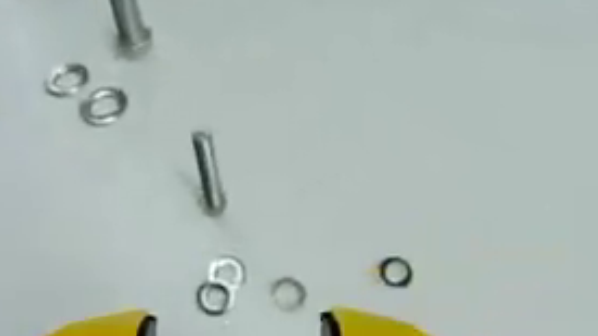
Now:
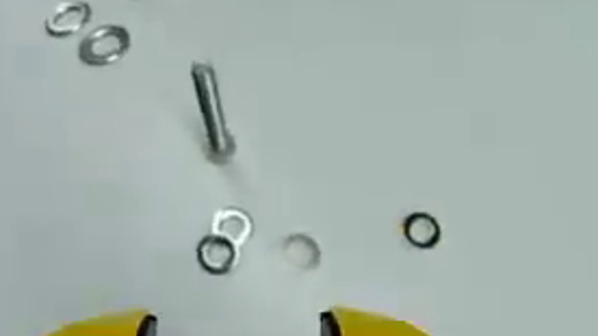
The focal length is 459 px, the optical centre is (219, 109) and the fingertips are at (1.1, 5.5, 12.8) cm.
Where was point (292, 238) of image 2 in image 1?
[280, 281]
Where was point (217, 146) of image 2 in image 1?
[212, 202]
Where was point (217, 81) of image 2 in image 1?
[214, 145]
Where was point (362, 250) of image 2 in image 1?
[342, 290]
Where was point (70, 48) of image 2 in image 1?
[70, 108]
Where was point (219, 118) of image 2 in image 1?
[215, 178]
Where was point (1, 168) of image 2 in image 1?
[8, 220]
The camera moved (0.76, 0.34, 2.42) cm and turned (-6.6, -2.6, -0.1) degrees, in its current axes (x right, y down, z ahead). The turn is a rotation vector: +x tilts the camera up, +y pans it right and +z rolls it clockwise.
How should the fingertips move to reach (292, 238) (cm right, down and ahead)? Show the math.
Match in image 1: (280, 281)
Lens distortion: too large to triangulate
Depth by eye ≈ 19.8 cm
Right of the camera ≈ 3.3 cm
Down from the camera ≈ 5.8 cm
From the fingertips = (right, down, depth) - fingertips = (3.3, 5.8, 19.8) - (1.1, 5.5, 12.8) = (2.2, 0.3, 7.0) cm
Between the fingers? no
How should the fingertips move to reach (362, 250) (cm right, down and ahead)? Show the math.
Match in image 1: (342, 290)
Lens distortion: too large to triangulate
Depth by eye ≈ 18.9 cm
Right of the camera ≈ 6.3 cm
Down from the camera ≈ 6.2 cm
From the fingertips = (right, down, depth) - fingertips = (6.3, 6.2, 18.9) - (1.1, 5.5, 12.8) = (5.2, 0.7, 6.1) cm
Between the fingers? no
